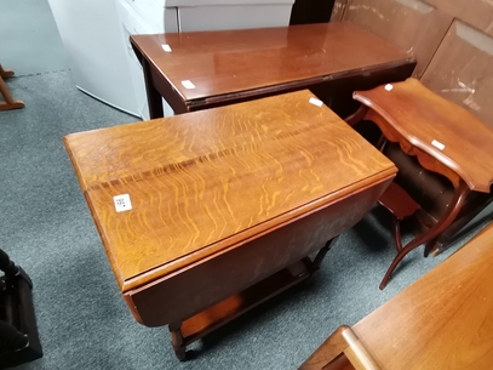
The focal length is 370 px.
Looking at this photo, what's the depth of the small side table @ (224, 204) (inches)? Answer: 29.4 in
For this image, determine the depth of the spot at pixel (221, 214). Report lengths in inches. Answer: 28.8 in
Checking: how far is the spot at pixel (136, 143) from my camera right now (inches)? Answer: 31.8 in
